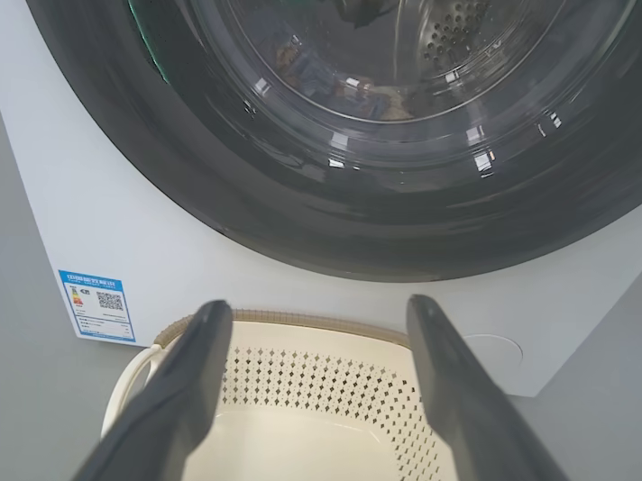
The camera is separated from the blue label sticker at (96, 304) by 481 mm.
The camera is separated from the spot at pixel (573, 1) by 283 mm.
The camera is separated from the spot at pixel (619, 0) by 271 mm.
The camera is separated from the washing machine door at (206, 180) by 329 mm.
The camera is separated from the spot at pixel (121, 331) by 507 mm.
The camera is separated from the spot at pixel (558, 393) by 577 mm.
